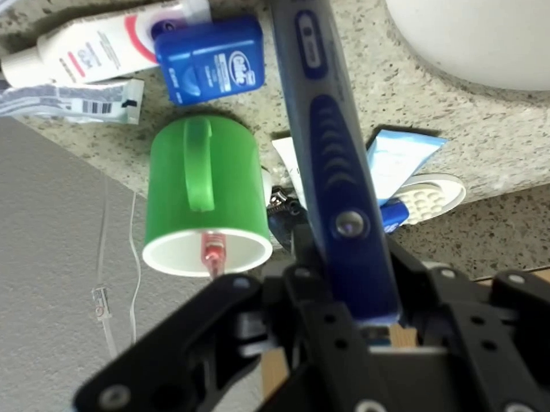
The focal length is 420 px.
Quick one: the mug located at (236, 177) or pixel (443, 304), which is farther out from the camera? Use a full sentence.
In terms of distance to the camera, between pixel (443, 304) and the mug located at (236, 177) the larger belongs to the mug located at (236, 177).
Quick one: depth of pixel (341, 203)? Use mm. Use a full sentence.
The photo places pixel (341, 203) at a depth of 139 mm.
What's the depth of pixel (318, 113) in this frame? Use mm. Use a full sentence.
In camera coordinates, pixel (318, 113) has a depth of 149 mm.
